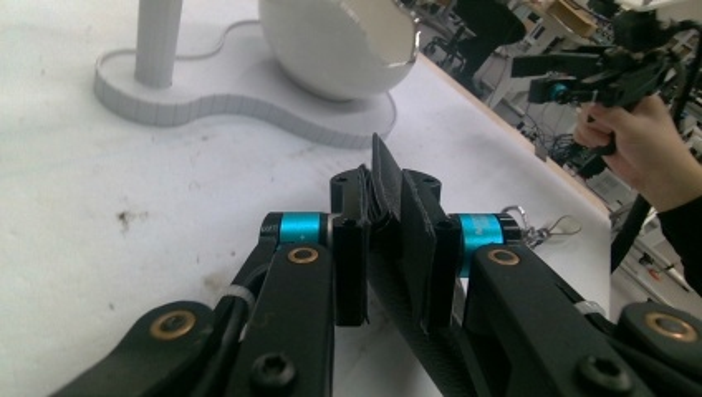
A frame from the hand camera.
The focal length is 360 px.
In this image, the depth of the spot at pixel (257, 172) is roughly 0.224 m.
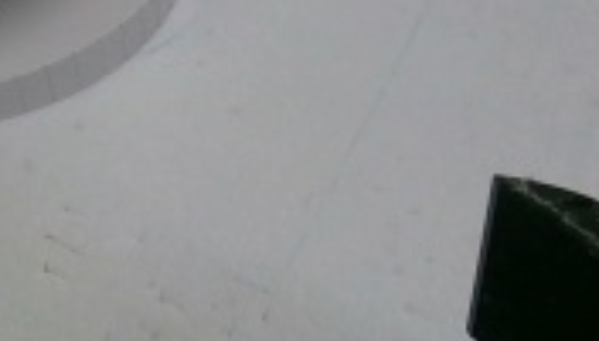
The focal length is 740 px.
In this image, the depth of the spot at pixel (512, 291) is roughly 0.110 m.
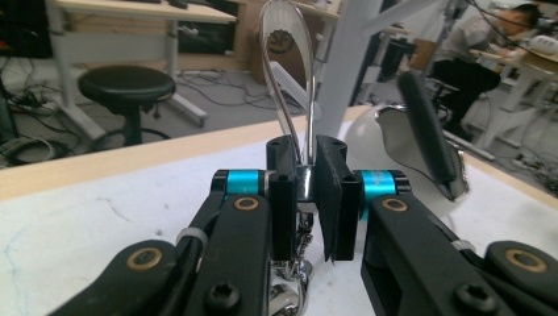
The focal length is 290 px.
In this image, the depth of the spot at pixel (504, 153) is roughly 2.407 m.
